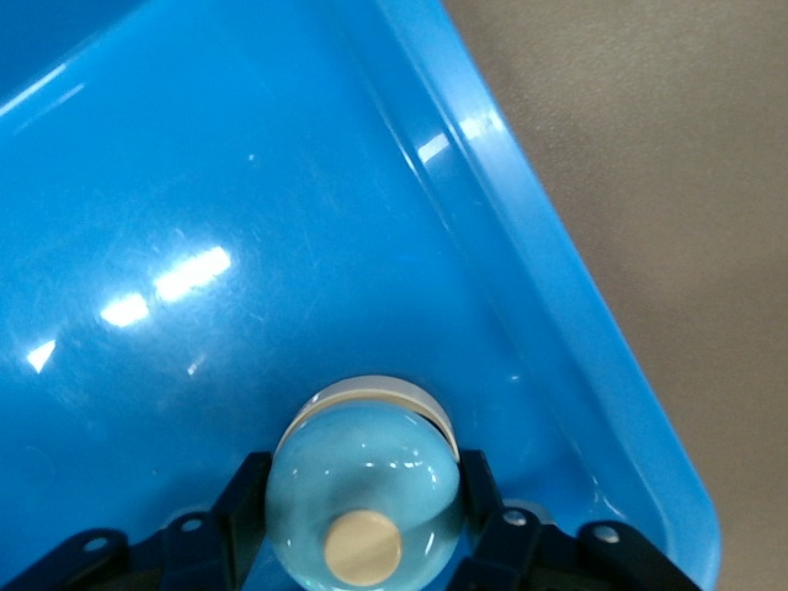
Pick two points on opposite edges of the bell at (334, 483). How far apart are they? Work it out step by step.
Physical size ~ 5.3 cm
Opposite edges: (267, 483), (459, 483)
Size in pixels = 459 - 267 = 192 px
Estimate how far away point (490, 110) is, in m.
0.12
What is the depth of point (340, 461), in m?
0.12
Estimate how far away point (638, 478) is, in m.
0.13
